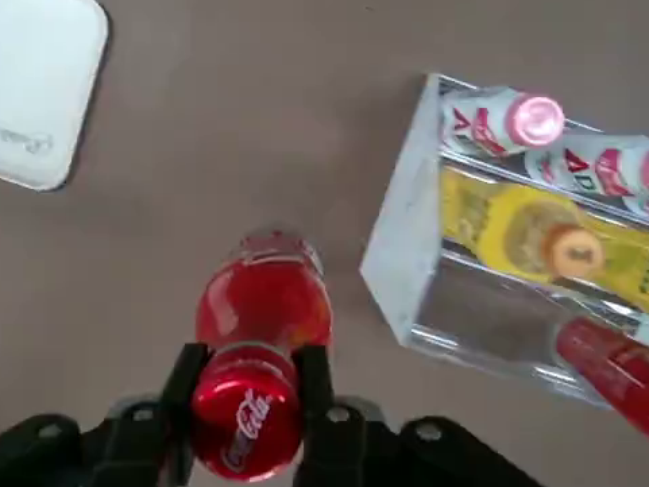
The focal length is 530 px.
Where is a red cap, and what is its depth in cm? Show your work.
Position in the image: (247, 429)
Edges: (246, 343), (246, 480)
Size in the image = 480 − 343 = 137 px
True size ≈ 3.2 cm
Depth = focal length × true size / size in the image = 530 × 3.2 / 137 = 12.4 cm
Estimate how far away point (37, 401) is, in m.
0.627
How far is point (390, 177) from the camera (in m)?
0.593
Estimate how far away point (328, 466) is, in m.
0.086
